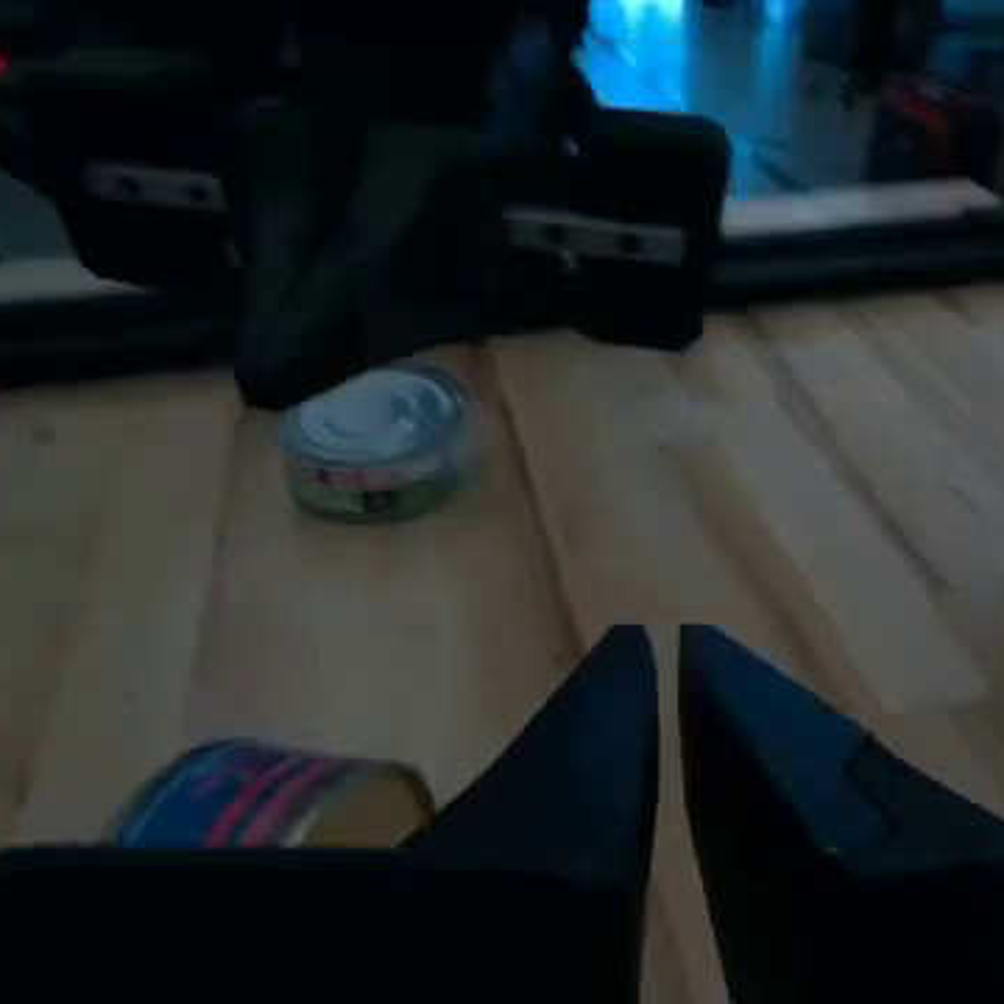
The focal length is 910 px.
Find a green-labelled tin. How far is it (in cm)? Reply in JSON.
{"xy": [375, 442], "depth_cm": 38.0}
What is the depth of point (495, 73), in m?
0.234
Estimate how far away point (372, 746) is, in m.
0.294
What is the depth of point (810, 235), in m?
0.618
